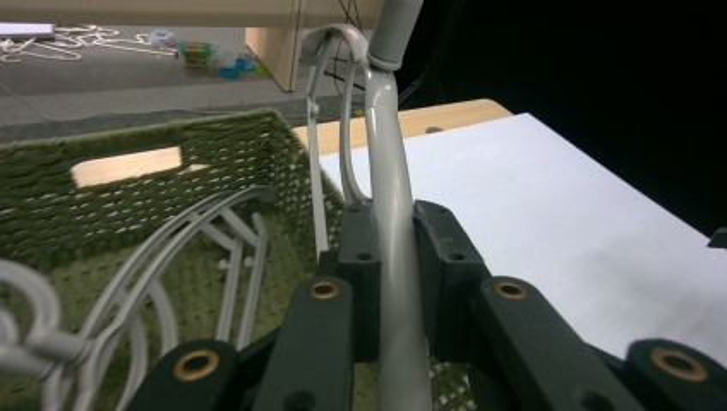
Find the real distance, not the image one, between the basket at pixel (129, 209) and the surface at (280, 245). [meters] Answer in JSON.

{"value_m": 0.14}

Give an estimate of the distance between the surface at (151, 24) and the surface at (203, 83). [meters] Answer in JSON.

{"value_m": 0.45}

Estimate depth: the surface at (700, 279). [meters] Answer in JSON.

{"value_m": 0.52}

